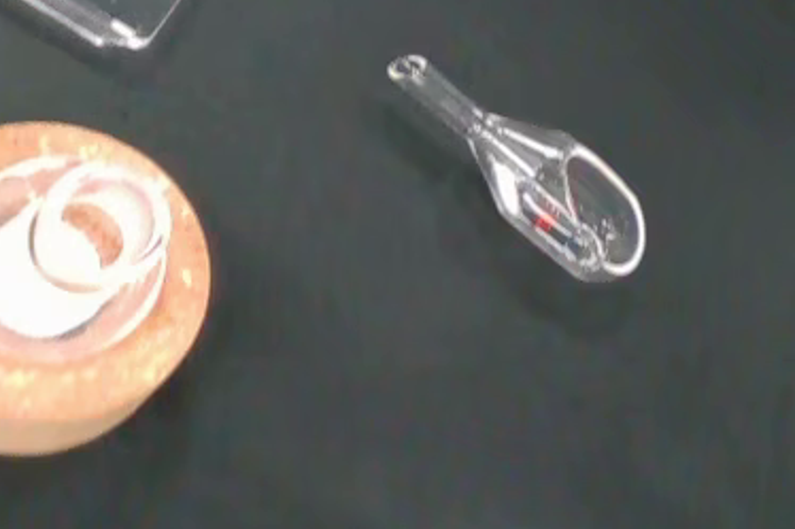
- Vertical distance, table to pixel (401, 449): 0.0 cm
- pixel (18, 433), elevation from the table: 2.0 cm
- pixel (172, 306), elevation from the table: 3.4 cm
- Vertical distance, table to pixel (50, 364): 3.6 cm
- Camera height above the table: 34.3 cm
